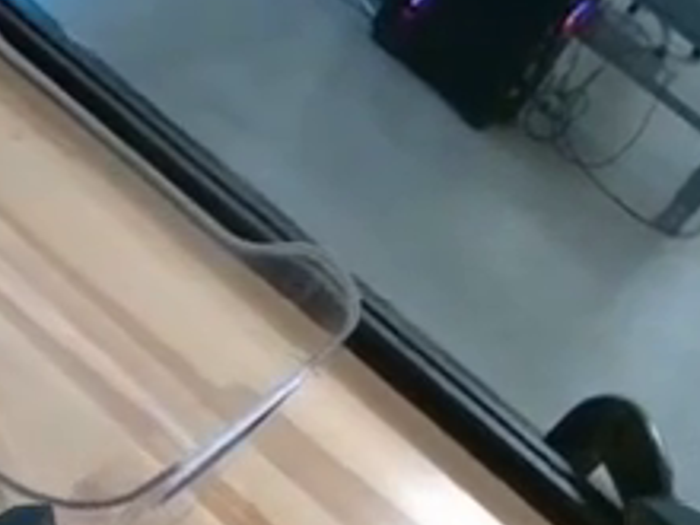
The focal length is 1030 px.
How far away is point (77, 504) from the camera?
372mm

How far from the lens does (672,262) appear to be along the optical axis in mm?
3173

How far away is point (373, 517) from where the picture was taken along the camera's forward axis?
0.447 metres

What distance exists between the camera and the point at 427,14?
313.7 cm

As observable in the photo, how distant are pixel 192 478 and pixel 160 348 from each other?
0.074m

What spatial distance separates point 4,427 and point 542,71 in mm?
2850

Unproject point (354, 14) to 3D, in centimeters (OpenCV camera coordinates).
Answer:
(0.6, -77.9, 336.5)

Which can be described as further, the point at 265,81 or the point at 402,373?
the point at 265,81

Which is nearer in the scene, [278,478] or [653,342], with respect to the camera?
[278,478]

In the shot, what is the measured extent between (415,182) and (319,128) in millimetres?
287

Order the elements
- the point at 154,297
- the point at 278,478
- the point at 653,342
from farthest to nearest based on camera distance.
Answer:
the point at 653,342
the point at 154,297
the point at 278,478

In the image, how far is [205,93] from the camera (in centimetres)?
256.1

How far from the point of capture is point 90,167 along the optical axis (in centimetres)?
53.5

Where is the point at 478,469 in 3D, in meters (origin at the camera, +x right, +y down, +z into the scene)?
(0.063, 0.103, 0.509)

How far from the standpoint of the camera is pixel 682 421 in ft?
8.354

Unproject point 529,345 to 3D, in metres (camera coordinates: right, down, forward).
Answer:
(0.418, 0.200, 2.457)

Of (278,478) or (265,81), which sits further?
(265,81)

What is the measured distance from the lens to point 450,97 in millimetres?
3161

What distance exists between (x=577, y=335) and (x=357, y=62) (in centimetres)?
108.1

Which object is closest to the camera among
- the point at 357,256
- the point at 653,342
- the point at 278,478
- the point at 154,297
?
the point at 278,478

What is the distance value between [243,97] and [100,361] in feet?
7.399

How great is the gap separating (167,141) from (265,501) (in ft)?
0.726

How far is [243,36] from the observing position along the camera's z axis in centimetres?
288.1
